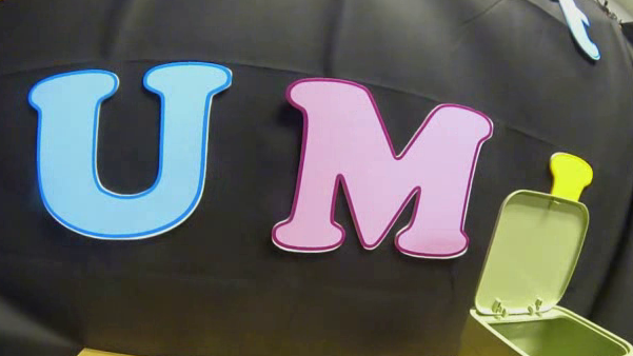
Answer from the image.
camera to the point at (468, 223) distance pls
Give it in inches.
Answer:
22.4 in
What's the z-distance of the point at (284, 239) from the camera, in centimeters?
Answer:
51.2 cm
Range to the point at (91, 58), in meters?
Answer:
0.416 m
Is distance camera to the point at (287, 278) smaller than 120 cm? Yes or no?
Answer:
yes
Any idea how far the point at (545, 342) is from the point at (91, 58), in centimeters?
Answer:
88.7 cm
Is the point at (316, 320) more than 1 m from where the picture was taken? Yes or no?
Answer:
no
